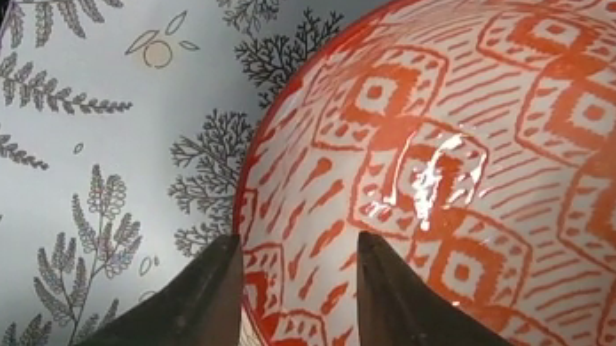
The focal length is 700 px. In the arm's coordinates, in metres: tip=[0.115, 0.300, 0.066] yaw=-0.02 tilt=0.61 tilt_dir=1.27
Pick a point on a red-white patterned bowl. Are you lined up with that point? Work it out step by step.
Red-white patterned bowl: at (554, 142)
Where the gripper would land if lowered vertically: (283, 214)
Offset right in the picture: about 0.075 m
Offset up in the picture: about 0.011 m
Picture right, in the arm's axes = (cos(yaw), sin(yaw)) = (cos(-0.02), sin(-0.02)) = (1.000, -0.020)
Picture up, in the arm's axes = (-sin(yaw), cos(yaw)) = (0.020, 1.000)
Move = offset right * picture right + offset up * picture up = 0.075 * (1.000, -0.020) + 0.011 * (0.020, 1.000) = (0.075, 0.009) m
Goal = tip + move = (0.115, 0.300) + (0.075, 0.009) = (0.190, 0.309) m
Distance to move = sqrt(0.075^2 + 0.009^2) = 0.076 m
Lined up (within 0.02 m)? 0.076 >= 0.02, so no
